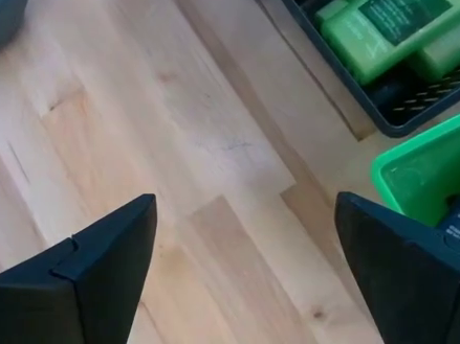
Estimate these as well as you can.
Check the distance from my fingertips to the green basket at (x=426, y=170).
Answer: approx. 13.4 cm
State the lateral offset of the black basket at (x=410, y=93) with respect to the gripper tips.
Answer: 9.5 cm to the right
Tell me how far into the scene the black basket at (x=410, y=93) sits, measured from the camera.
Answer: approx. 19.1 cm
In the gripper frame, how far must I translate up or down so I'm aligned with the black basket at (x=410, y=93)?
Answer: 2.1 cm up
